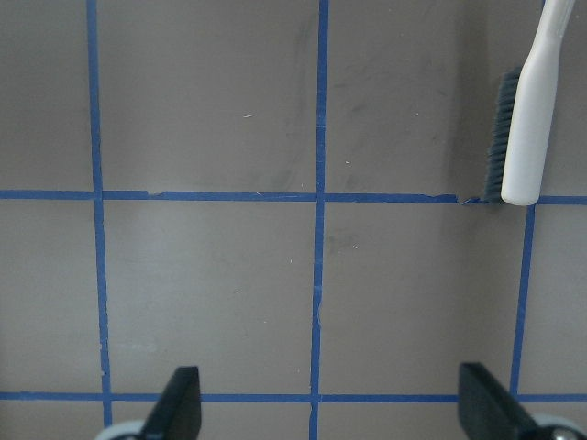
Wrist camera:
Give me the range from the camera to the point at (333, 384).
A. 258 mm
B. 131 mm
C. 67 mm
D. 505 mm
D

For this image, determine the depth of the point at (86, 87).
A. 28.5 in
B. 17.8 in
B

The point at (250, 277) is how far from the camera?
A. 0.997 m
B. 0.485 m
B

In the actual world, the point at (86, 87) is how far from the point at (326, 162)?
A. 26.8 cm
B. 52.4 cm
A

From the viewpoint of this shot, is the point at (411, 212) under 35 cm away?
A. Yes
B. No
B

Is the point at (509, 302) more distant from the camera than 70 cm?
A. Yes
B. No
B

